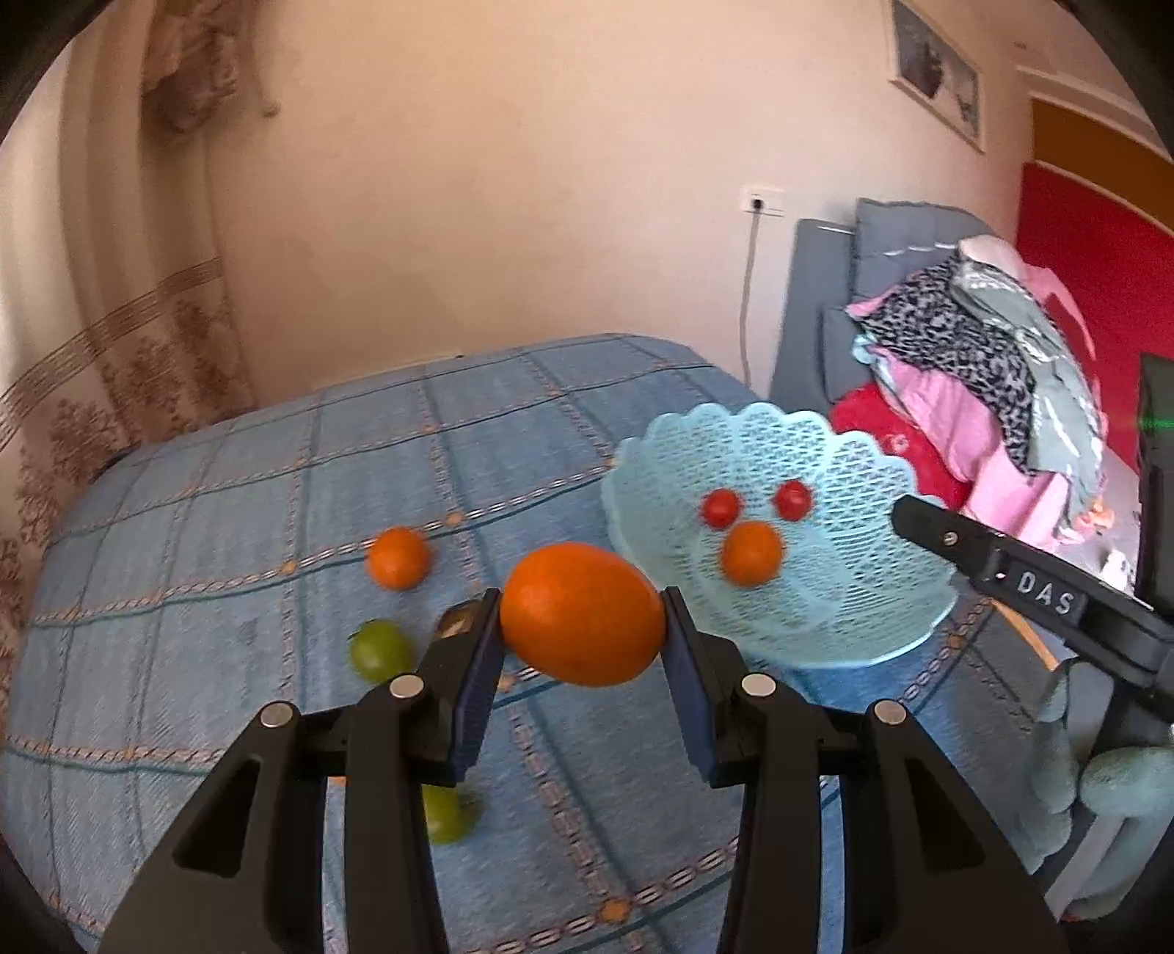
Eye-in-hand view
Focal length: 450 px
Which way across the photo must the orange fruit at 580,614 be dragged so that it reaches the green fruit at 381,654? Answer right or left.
left
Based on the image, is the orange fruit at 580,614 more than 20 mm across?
yes
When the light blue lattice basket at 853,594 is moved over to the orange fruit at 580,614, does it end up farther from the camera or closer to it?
closer
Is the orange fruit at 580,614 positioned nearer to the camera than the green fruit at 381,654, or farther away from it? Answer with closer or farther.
closer
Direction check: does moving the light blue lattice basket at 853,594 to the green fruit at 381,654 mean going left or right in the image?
left
